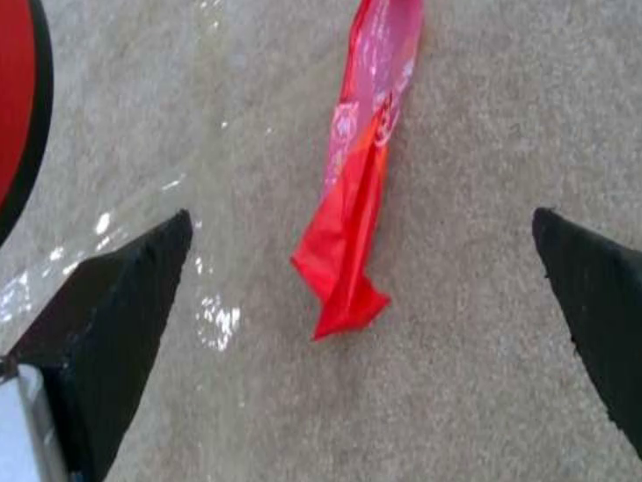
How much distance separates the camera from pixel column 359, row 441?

Pixel column 359, row 441 lies at roughly 25.5 cm from the camera.

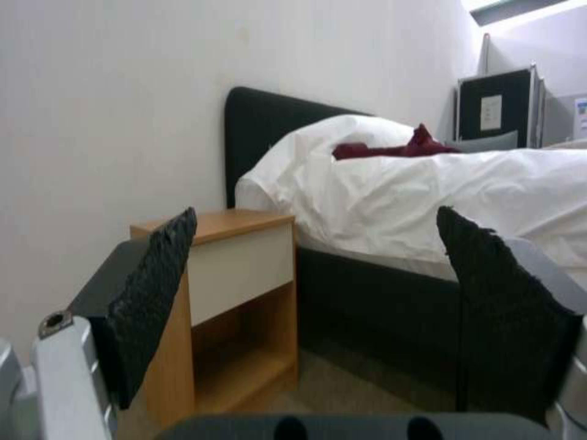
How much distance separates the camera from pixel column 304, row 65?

Pixel column 304, row 65 lies at roughly 171.2 cm from the camera.

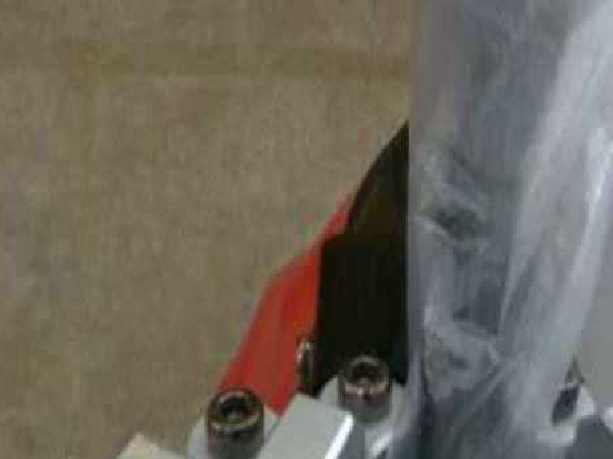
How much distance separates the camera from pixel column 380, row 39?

Pixel column 380, row 39 lies at roughly 83.7 cm from the camera.

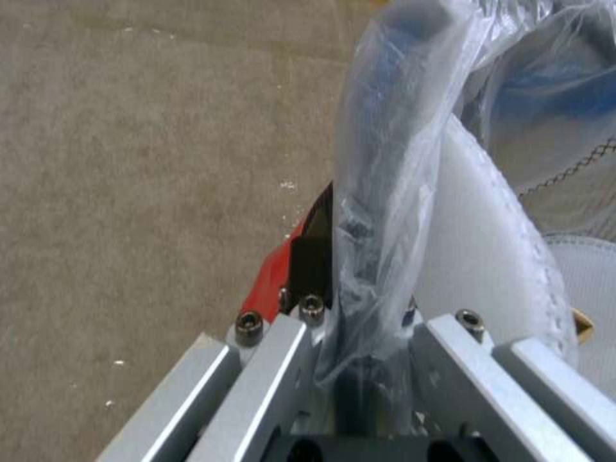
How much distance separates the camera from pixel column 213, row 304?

Pixel column 213, row 304 lies at roughly 48.5 cm from the camera.

